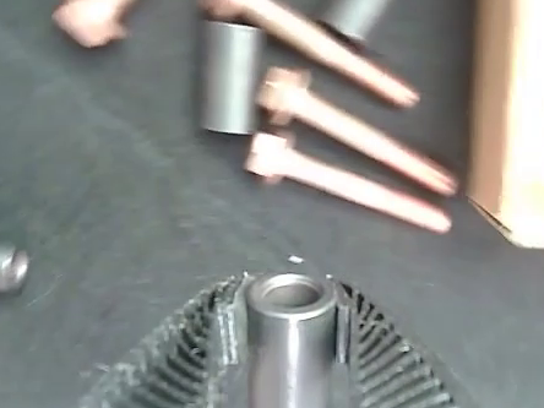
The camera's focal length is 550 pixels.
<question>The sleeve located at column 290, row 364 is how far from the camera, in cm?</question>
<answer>11.9</answer>
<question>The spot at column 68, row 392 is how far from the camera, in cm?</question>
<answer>23.7</answer>
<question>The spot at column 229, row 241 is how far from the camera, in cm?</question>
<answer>22.1</answer>
